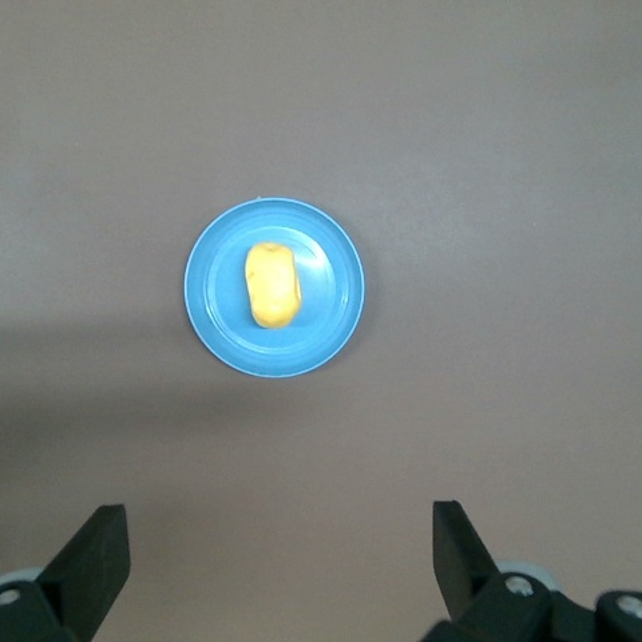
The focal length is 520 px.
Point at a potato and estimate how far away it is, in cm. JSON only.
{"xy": [270, 284], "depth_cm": 53.8}
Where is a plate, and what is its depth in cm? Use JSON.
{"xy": [332, 288], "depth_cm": 58.2}
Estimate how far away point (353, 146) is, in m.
0.57
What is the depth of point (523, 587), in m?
0.10
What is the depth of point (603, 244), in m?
0.59
